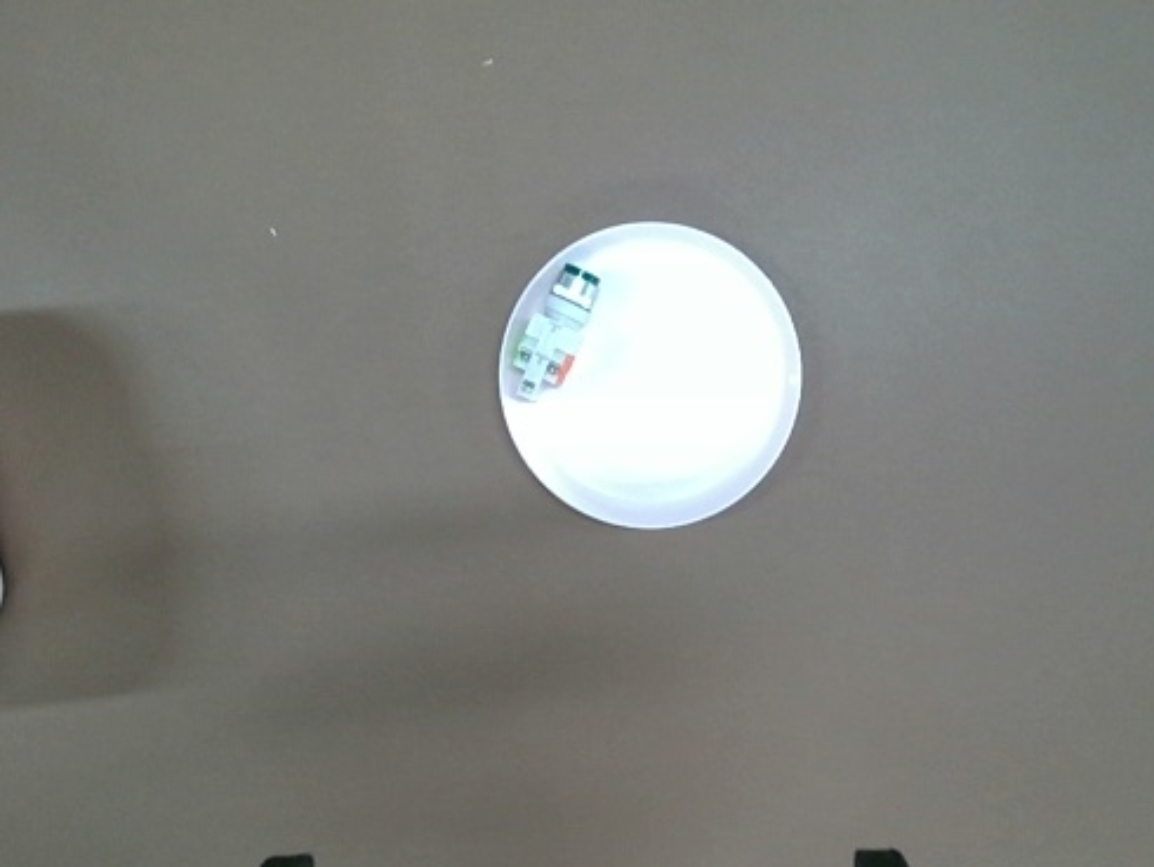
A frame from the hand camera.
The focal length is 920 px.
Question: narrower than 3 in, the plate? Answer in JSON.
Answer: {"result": false}

